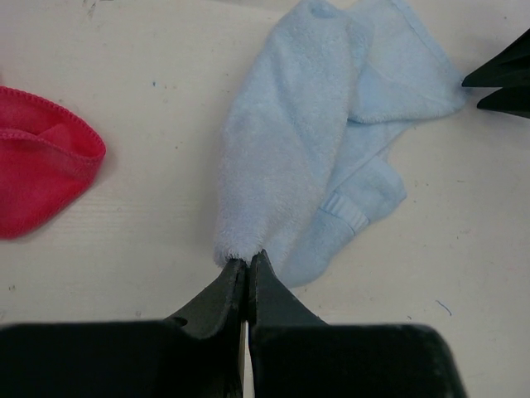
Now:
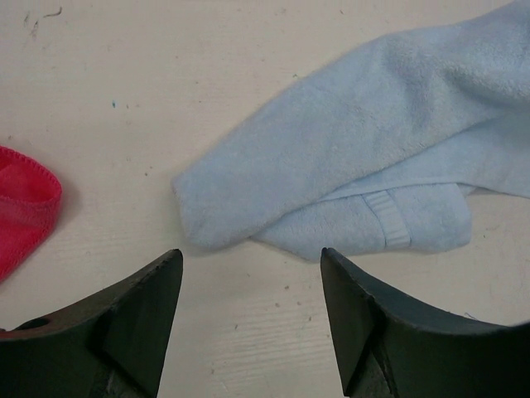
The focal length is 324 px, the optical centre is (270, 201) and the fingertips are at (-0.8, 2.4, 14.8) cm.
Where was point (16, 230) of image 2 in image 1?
[61, 180]
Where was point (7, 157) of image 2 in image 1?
[60, 116]
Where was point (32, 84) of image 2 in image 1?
[85, 56]
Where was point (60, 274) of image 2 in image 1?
[93, 225]
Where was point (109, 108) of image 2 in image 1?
[150, 86]
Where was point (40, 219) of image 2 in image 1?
[85, 172]
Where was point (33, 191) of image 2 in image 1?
[79, 149]
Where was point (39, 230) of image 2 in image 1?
[81, 183]
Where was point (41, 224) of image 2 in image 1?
[85, 177]
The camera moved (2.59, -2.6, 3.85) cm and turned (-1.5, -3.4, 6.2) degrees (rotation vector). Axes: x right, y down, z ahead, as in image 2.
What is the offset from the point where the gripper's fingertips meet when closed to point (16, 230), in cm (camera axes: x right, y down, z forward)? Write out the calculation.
Same point in image 1: (61, 180)
Lens distortion: small
Corrected for the turn = (61, 180) rotated by (1.5, 3.4, -6.2) degrees = (86, 193)
Parallax in x = 86 − 16 = 70 px
Pixels from centre = 86 − 270 = -184 px
Depth = (focal length × move right − pixels from centre × move ahead) / parallax = (324 × 2.59 − (-184) × 3.85) / 70 = (839.16 − (-708.4)) / 70 = 1547.56 / 70 = 22.1 cm
Right of the camera ≈ -17.6 cm
Down from the camera ≈ 2.0 cm
Offset = (right, down, depth) − fingertips = (-17.6, 2.0, 22.1) − (-0.8, 2.4, 14.8) = (-16.8, -0.4, 7.3) cm
Between the fingers? no
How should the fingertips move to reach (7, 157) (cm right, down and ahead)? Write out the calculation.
Same point in image 1: (60, 116)
Lens distortion: small
Corrected for the turn = (60, 116) rotated by (1.5, 3.4, -6.2) degrees = (77, 132)
Parallax in x = 77 − 7 = 70 px
Pixels from centre = 77 − 270 = -193 px
Depth = (focal length × move right − pixels from centre × move ahead) / parallax = (324 × 2.59 − (-193) × 3.85) / 70 = (839.16 − (-743.05)) / 70 = 1582.21 / 70 = 22.6 cm
Right of the camera ≈ -18.7 cm
Down from the camera ≈ -3.1 cm
Offset = (right, down, depth) − fingertips = (-18.7, -3.1, 22.6) − (-0.8, 2.4, 14.8) = (-17.9, -5.5, 7.8) cm
Between the fingers? no
